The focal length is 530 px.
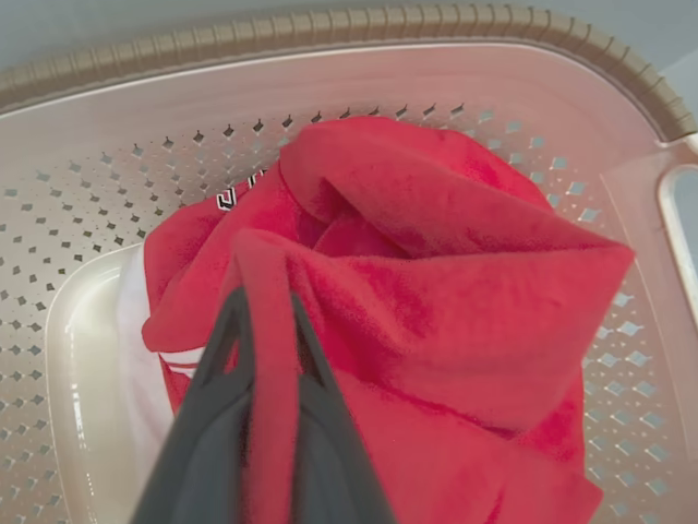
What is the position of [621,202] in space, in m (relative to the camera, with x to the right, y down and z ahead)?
(0.099, -0.022, 0.208)

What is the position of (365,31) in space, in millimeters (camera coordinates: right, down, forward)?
(5, -73, 168)

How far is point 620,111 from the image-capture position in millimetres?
193

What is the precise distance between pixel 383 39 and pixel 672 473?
0.182 m

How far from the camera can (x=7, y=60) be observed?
16.2cm

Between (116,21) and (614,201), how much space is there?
0.189 m

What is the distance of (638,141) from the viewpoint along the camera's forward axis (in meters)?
0.196

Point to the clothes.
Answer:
[424,292]

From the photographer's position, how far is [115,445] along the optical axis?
0.234m

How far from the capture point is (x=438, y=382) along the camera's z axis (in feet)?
0.371

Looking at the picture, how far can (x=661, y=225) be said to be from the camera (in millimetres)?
199

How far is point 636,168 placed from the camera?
20.0 cm

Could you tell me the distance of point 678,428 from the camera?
0.205 m
